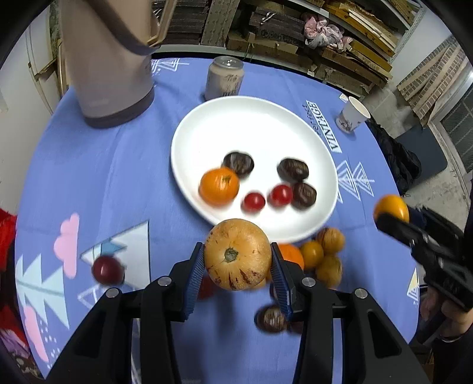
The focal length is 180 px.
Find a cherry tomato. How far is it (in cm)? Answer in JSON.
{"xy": [253, 201], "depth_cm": 22.0}
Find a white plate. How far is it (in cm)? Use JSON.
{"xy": [257, 127], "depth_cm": 30.8}
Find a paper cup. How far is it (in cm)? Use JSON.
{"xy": [355, 112], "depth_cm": 33.5}
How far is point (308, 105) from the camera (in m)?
0.401
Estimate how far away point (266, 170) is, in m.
0.275
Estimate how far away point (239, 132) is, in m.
0.293
